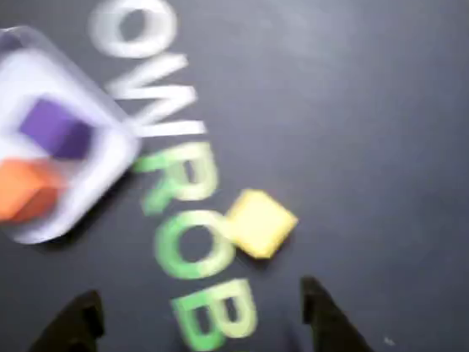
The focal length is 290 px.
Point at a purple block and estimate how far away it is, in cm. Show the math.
Position in the image: (53, 127)
Edge pixels: (45, 150), (71, 113)
Span in the image = sqrt((71 - 45)**2 + (150 - 113)**2) = 45 px
Actual span ~ 2.5 cm
Distance from the camera = focal length * actual span / span in the image = 290 * 2.5 / 45 = 16.1 cm
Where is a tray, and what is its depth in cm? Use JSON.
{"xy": [116, 140], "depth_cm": 18.0}
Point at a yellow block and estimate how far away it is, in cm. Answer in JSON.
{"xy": [259, 222], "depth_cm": 15.4}
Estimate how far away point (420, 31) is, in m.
0.179
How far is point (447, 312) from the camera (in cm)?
17.2
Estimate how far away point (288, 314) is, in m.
0.173
